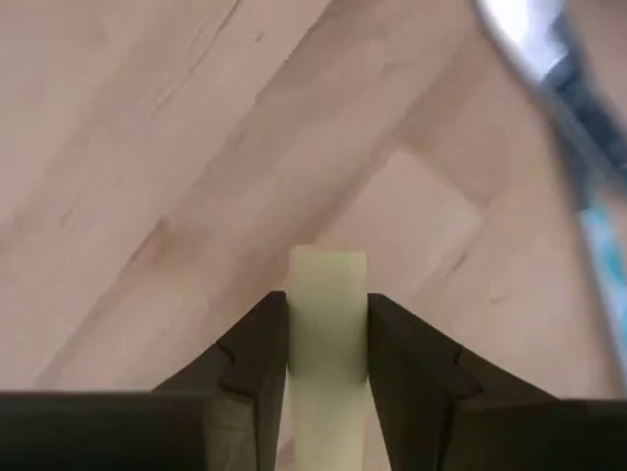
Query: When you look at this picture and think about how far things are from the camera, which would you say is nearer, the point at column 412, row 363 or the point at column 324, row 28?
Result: Going with the point at column 412, row 363.
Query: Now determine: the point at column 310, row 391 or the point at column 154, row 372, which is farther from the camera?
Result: The farther one is the point at column 154, row 372.
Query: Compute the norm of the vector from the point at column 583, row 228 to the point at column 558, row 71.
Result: Straight line: 2.3 in.
